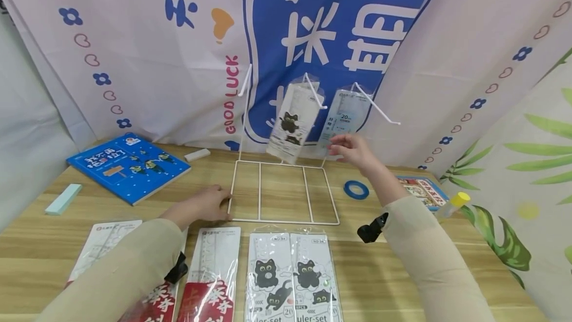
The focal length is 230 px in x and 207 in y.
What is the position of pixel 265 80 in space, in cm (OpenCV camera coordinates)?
(-4.6, -20.7, 53.9)

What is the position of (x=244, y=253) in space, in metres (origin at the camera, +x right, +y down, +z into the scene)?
(-0.079, 0.196, 0.448)

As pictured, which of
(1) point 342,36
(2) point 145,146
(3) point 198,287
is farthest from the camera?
(2) point 145,146

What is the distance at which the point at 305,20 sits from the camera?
437 millimetres

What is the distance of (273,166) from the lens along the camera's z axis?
0.654m

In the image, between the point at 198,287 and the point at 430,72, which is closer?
the point at 198,287

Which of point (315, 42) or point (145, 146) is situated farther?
point (145, 146)

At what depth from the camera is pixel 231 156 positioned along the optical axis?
2.129 ft

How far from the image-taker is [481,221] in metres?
0.606

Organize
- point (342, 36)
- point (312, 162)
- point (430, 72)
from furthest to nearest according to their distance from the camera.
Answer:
point (312, 162) → point (430, 72) → point (342, 36)

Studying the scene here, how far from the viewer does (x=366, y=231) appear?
0.395m

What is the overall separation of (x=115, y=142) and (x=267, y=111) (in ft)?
1.309

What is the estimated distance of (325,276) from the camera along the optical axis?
427 millimetres

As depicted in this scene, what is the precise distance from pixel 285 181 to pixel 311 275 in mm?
261

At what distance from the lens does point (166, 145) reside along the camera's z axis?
0.639m

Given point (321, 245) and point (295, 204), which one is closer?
point (321, 245)

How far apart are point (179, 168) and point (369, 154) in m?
0.437

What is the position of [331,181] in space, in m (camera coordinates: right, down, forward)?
(0.125, 0.063, 0.650)

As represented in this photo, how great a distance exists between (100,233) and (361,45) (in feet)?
2.098

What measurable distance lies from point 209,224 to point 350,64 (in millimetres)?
485

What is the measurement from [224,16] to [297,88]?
0.191m

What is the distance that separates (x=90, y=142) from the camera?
0.617 metres

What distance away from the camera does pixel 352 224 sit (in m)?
0.547
